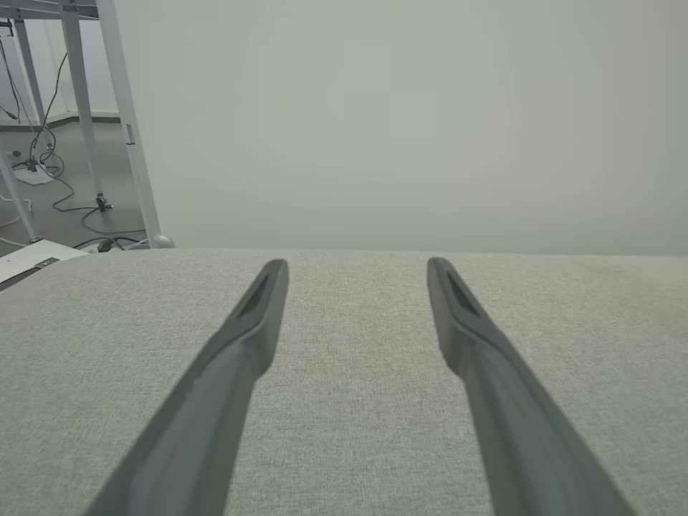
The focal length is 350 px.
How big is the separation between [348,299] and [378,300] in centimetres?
2.8

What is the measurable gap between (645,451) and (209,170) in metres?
0.567

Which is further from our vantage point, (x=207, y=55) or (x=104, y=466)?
(x=207, y=55)

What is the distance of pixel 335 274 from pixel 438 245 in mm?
318

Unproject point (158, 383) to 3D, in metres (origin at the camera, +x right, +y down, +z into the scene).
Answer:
(-0.129, 0.087, 0.242)

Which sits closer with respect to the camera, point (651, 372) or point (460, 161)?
point (651, 372)

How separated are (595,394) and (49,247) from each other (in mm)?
962

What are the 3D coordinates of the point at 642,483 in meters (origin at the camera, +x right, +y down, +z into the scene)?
(0.172, 0.131, 0.195)

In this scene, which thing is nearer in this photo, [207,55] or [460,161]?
[207,55]

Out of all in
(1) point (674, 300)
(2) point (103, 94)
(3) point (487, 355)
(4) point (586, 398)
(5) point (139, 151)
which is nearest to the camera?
(3) point (487, 355)

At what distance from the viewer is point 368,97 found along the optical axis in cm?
49.2

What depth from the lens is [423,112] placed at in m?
0.509

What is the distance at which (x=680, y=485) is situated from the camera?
0.194 metres

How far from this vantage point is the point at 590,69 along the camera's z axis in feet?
1.620

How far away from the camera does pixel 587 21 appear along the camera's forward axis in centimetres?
46.2

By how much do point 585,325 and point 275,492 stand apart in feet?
0.957

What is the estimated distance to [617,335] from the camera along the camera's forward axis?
11.94 inches

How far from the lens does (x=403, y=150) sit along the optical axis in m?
0.535

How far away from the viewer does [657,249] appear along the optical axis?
0.666m

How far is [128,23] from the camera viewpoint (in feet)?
1.396

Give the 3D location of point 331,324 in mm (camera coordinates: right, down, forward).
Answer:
(-11, 56, 298)

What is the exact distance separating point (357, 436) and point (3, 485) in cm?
19.7

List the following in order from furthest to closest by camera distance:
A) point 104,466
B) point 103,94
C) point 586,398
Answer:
point 103,94, point 586,398, point 104,466
